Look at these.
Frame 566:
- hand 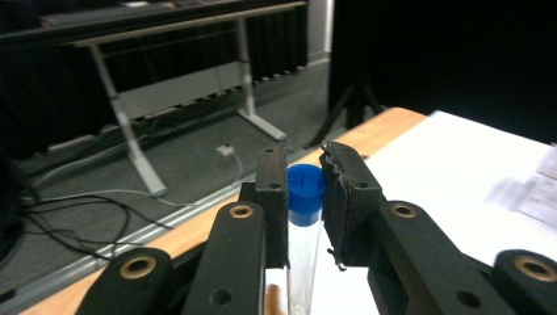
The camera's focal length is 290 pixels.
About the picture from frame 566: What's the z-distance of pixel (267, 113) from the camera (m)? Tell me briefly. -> From the lens, pixel (267, 113) is about 2.0 m away.
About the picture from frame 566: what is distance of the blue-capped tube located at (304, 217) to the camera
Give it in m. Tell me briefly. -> The camera sees the blue-capped tube located at (304, 217) at a depth of 0.1 m.
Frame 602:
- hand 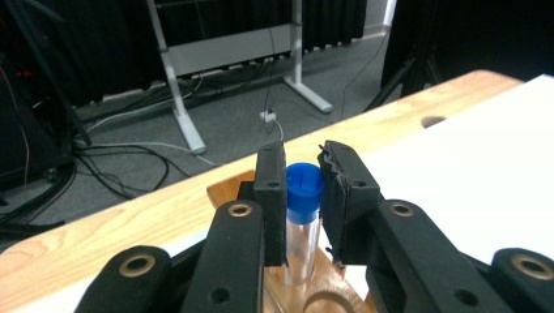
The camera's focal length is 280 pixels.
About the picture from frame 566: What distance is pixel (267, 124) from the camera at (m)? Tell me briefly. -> Seen from the camera, pixel (267, 124) lies at a depth of 1.8 m.
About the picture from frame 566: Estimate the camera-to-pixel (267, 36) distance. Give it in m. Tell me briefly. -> Looking through the camera, pixel (267, 36) is about 2.2 m away.
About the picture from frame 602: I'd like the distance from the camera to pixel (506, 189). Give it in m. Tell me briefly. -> The depth of pixel (506, 189) is 0.3 m.
